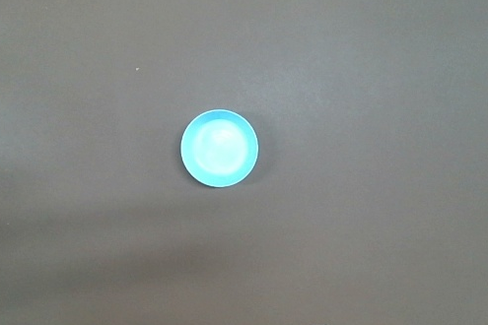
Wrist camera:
how wide is the light blue bowl, more than 200 mm? Format: JSON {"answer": false}
please estimate depth for the light blue bowl
(Unit: millimeters) Format: JSON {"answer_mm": 622}
